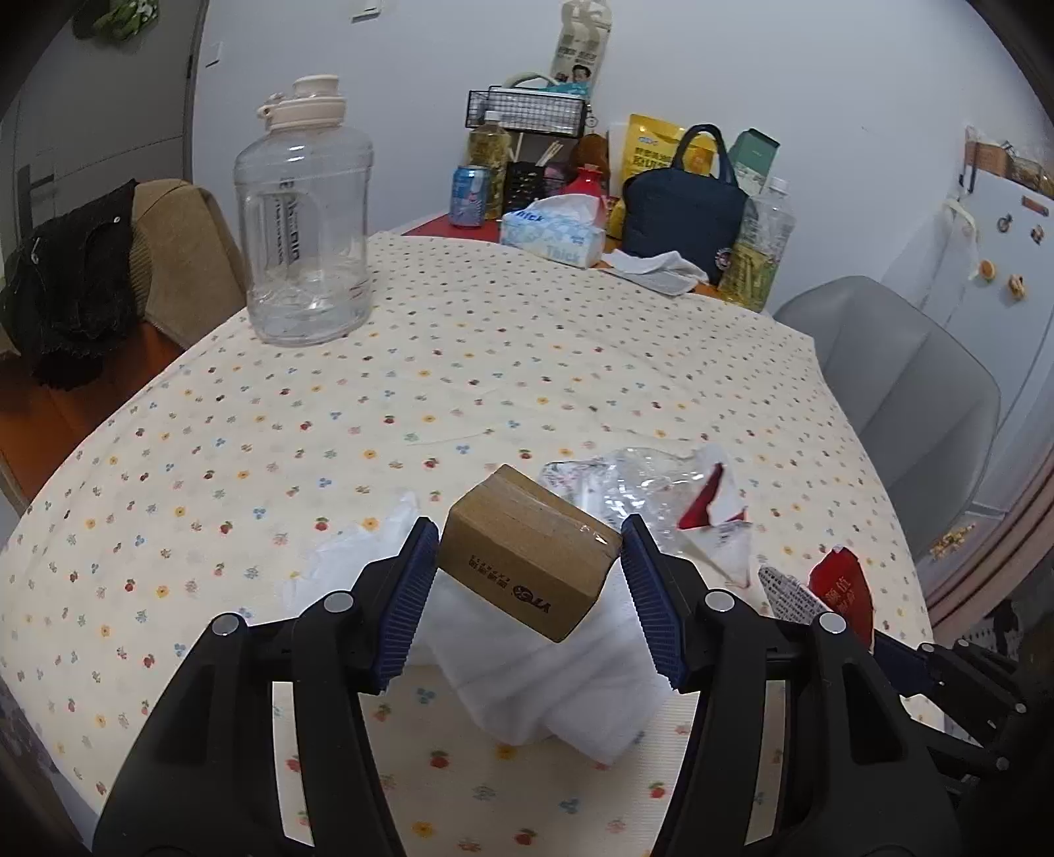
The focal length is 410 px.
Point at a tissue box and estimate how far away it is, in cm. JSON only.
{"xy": [565, 239], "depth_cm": 51.9}
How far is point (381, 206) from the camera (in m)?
0.977
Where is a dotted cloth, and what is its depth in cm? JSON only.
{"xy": [488, 355], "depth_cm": 32.7}
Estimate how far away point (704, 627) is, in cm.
7.0
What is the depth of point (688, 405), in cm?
31.9
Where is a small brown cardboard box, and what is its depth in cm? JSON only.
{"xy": [528, 552], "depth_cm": 10.1}
